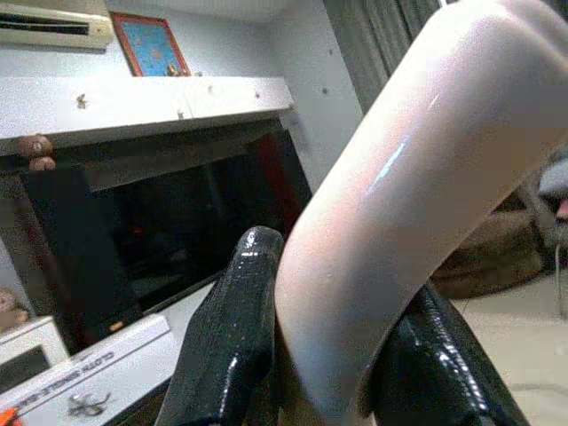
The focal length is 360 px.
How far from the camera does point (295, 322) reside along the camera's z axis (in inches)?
2.43

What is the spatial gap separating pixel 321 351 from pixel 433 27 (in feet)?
0.194

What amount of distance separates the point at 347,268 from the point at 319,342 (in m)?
0.014

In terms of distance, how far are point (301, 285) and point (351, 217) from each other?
1.5 centimetres

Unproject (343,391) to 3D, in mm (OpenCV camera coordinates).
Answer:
(10, 32, 62)

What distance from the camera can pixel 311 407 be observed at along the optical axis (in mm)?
64

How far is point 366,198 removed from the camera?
0.057 metres

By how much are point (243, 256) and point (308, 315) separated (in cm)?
1.7

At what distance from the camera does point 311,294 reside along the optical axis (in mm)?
61

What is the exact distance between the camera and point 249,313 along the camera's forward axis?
0.057 metres

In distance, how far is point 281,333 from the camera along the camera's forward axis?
0.063 meters

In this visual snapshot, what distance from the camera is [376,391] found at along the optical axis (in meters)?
0.064

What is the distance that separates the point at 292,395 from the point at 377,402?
0.015 metres

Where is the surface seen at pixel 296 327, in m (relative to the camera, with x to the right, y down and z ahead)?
(0.002, 0.020, 0.062)

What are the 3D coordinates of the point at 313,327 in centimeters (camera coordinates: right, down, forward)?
(0.5, 2.0, 6.1)

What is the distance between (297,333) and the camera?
2.43 inches

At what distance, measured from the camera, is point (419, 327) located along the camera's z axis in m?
0.059
